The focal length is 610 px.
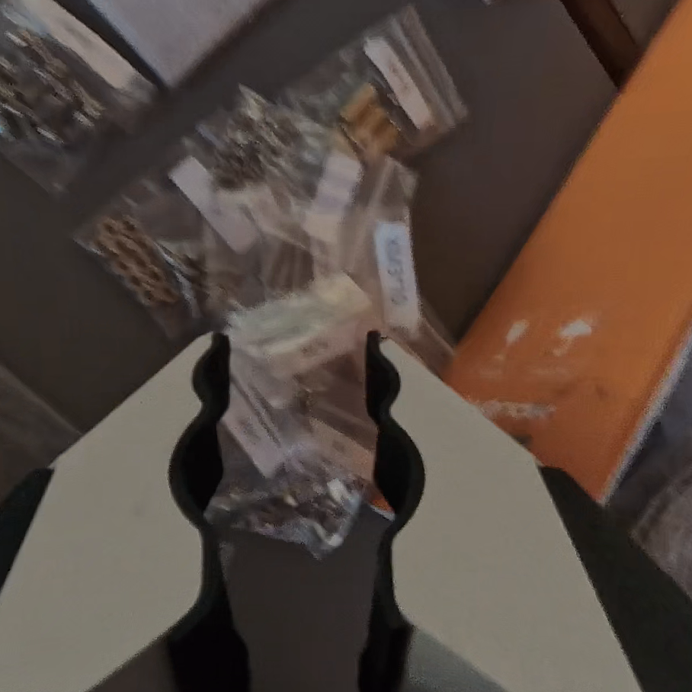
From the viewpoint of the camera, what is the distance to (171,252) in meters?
0.182

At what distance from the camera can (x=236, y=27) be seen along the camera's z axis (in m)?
0.197

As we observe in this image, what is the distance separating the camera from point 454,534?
0.081m

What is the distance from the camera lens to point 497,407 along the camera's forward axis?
0.176 metres

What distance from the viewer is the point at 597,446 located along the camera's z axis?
13.9cm

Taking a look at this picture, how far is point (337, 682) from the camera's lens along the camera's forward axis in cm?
19.9

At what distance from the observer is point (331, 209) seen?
0.201m
